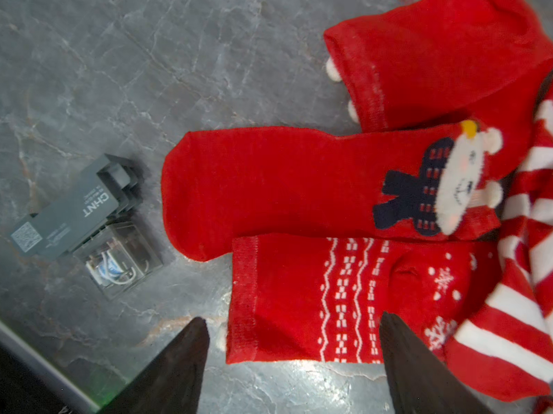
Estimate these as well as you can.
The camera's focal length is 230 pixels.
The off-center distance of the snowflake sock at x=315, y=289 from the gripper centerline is 1.5 centimetres right.
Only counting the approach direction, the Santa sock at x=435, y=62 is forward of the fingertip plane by 10.9 centimetres.
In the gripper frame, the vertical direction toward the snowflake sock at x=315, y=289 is down.
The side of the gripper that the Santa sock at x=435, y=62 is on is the right.
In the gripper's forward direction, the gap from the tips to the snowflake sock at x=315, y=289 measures 4.7 centimetres.
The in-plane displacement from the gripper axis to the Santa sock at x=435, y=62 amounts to 9.3 centimetres right and 9.5 centimetres up.
